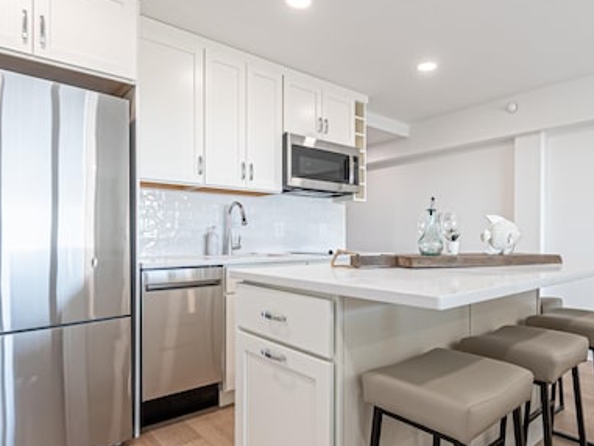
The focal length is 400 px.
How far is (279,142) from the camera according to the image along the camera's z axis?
330 centimetres

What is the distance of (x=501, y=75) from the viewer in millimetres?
3210

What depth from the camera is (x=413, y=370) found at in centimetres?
110

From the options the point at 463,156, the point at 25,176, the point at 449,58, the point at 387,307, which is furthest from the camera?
the point at 463,156

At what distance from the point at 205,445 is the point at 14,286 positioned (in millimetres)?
1153

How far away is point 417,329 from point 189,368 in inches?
63.4

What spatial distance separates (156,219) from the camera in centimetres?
308

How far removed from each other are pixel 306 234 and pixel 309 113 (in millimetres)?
1109

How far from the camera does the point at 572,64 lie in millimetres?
2907

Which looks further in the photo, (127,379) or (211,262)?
(211,262)

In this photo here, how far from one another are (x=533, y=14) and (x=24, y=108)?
275 cm

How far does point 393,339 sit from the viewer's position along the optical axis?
124 centimetres

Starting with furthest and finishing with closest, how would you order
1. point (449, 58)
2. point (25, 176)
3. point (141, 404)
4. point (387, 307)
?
point (449, 58)
point (141, 404)
point (25, 176)
point (387, 307)

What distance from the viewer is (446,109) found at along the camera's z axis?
417 centimetres

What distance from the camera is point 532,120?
11.4ft

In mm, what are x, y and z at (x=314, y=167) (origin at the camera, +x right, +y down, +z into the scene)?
(172, -458, 3387)

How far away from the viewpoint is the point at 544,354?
1214mm

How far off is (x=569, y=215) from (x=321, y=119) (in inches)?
95.0

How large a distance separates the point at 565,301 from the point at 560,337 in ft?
8.24

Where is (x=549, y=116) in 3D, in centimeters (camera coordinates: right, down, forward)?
(228, -96, 335)

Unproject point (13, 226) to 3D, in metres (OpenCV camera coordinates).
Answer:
(-1.16, 0.02, 1.89)

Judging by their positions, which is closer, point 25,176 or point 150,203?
point 25,176

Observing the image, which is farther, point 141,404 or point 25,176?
point 141,404
